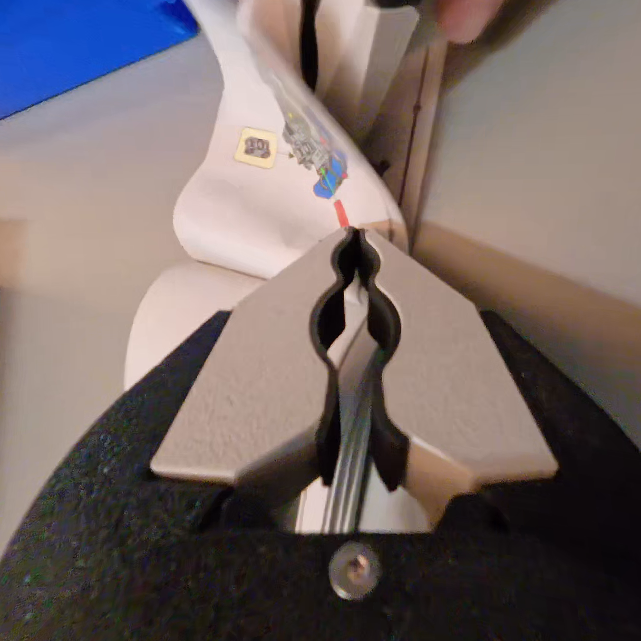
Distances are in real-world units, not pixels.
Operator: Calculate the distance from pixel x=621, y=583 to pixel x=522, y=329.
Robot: 8.0 centimeters
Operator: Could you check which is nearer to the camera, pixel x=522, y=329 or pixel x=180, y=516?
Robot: pixel x=180, y=516
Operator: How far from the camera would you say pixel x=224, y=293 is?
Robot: 18.1 centimeters
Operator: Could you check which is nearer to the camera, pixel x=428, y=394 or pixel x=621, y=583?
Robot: pixel x=621, y=583
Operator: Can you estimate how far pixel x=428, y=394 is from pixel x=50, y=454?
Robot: 26.6 centimeters
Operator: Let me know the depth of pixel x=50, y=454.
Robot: 27.1 centimeters
